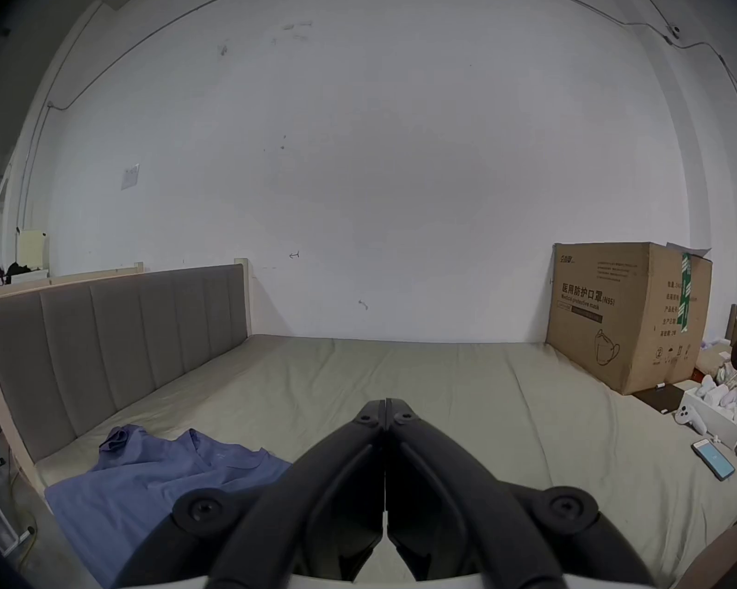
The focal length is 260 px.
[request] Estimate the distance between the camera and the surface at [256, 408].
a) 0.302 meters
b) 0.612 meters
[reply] b
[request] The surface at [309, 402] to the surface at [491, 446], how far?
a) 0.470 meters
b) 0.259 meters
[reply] a
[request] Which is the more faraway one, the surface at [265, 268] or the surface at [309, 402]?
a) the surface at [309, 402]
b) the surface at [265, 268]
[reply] b
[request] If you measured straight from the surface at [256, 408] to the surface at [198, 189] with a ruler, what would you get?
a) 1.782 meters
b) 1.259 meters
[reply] b
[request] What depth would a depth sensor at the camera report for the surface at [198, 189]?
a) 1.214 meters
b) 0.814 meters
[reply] a
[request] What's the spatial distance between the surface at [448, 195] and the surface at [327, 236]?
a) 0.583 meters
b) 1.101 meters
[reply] a
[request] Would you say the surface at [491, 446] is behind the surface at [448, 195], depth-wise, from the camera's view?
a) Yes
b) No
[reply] b
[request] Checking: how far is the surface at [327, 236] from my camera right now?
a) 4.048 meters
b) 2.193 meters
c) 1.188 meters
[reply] c
